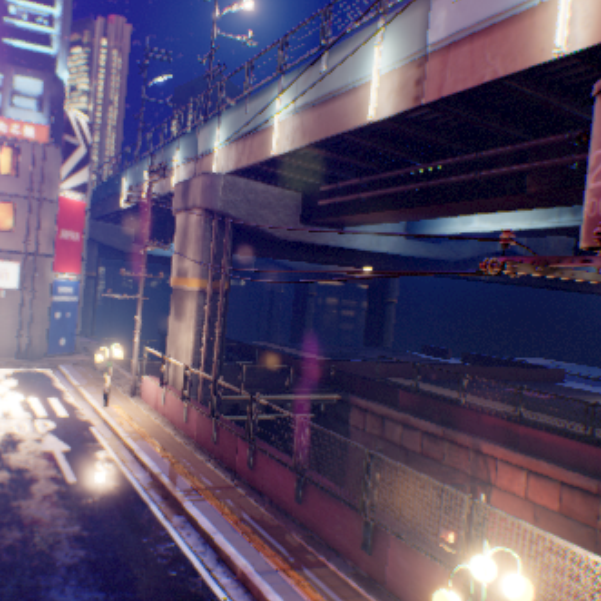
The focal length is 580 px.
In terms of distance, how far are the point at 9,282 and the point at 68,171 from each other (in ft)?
23.2

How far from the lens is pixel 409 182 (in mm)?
18962

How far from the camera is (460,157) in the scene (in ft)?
55.1

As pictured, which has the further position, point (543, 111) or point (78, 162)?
point (78, 162)

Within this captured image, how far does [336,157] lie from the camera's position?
18.6 meters

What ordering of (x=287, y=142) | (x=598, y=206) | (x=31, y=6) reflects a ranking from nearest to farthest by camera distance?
(x=598, y=206) < (x=287, y=142) < (x=31, y=6)

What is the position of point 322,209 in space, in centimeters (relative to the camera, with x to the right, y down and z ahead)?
(69, -353, 2300)

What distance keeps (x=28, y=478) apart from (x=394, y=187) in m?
13.6

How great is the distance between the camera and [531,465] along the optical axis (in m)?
20.3

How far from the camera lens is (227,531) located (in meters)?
11.6

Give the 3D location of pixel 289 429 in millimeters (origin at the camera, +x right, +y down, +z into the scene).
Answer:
(-826, 7339, 33308)

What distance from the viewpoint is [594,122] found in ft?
20.2

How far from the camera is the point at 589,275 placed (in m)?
5.85

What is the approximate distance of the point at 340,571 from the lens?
418 inches

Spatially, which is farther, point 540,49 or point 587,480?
point 587,480

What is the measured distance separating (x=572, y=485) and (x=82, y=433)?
1529 cm

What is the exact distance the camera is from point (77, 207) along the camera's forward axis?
32.3m

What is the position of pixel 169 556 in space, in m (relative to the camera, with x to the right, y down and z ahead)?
(-2.48, 4.78, 10.57)

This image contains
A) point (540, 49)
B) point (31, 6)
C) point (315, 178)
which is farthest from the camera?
point (31, 6)

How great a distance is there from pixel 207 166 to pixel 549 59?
1576 cm

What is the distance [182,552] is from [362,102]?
1159 centimetres

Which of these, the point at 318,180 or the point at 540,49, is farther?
the point at 318,180

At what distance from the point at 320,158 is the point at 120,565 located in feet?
47.0
